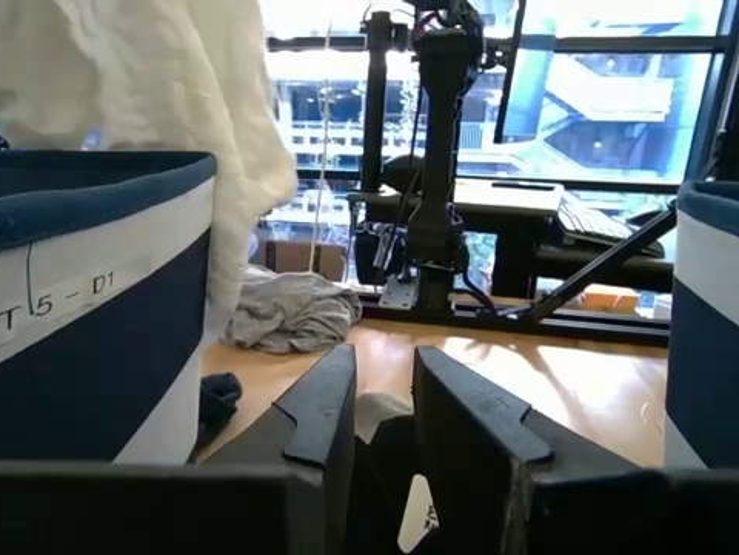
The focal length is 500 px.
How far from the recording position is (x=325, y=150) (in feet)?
11.184

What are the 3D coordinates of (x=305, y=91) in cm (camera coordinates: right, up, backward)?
(-44.4, 127.1, -339.8)

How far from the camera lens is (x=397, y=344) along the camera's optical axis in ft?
2.364

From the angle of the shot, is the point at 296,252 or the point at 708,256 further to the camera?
the point at 296,252

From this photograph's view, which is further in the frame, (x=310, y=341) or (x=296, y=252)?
(x=296, y=252)

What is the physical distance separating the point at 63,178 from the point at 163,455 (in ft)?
0.581

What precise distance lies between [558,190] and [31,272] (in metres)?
1.454

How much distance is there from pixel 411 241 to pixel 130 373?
1.972 ft

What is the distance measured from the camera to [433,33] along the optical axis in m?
0.666

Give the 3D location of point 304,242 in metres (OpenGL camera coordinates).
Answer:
(-0.474, 0.246, -3.543)

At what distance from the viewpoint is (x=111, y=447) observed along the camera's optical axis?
0.534 ft

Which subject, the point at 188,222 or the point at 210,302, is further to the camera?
the point at 210,302

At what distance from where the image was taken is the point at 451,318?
2.619 ft

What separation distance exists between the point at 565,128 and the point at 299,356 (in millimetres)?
3267

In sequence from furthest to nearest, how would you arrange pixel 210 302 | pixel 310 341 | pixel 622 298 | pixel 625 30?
pixel 625 30 → pixel 622 298 → pixel 310 341 → pixel 210 302

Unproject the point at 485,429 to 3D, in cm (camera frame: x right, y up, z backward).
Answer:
(1.5, -2.0, -6.7)

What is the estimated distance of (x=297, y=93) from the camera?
11.156 feet

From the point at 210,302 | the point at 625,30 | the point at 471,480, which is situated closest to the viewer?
the point at 471,480

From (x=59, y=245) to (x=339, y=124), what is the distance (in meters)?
3.474

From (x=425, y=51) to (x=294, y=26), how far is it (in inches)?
120.27

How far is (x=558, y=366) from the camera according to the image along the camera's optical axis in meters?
0.689

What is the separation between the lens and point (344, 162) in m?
3.474

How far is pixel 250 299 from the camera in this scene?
2.230ft
